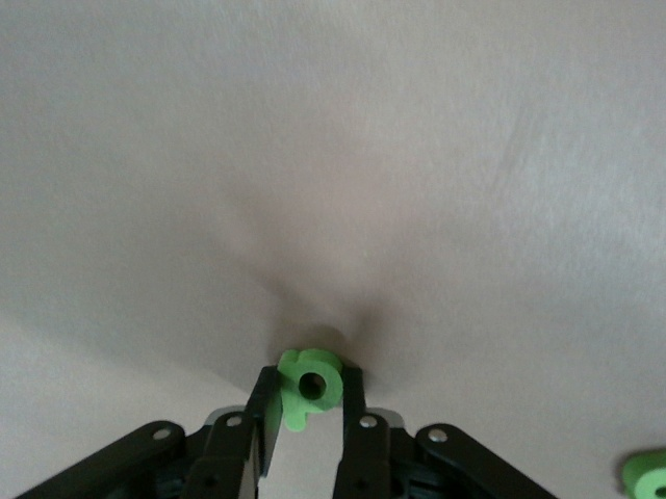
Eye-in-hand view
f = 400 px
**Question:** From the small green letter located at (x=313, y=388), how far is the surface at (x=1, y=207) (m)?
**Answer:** 0.131 m.

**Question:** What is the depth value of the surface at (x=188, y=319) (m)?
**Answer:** 0.151 m.

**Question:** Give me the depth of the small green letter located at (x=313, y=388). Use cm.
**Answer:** 15.2 cm.

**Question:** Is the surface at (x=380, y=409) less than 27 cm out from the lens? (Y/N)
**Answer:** Y.

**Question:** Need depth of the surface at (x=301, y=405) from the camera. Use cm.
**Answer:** 14.9 cm.

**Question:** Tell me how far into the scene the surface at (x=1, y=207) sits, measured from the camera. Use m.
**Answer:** 0.144 m.

